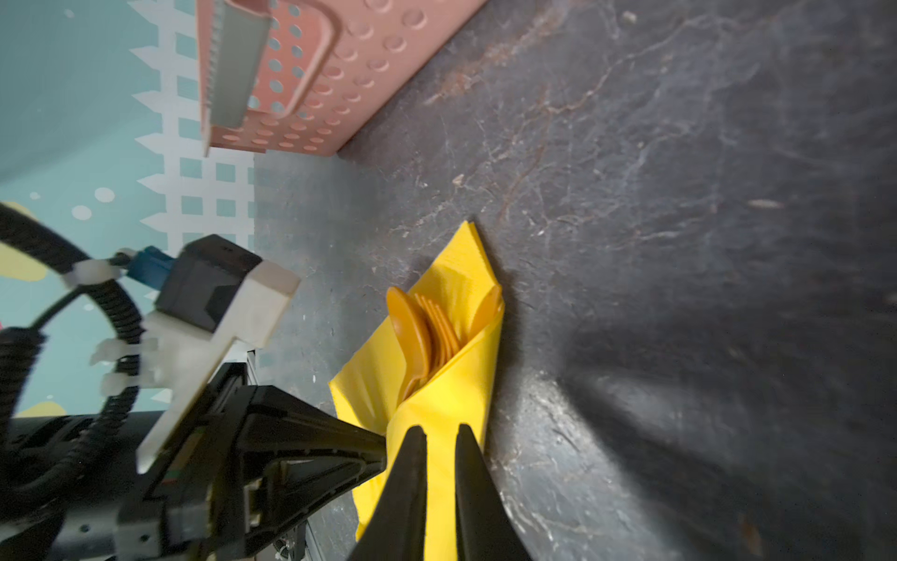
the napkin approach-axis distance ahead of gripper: 2.9 cm
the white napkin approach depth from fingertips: Not in the image
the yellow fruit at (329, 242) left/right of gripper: Yellow fruit not visible
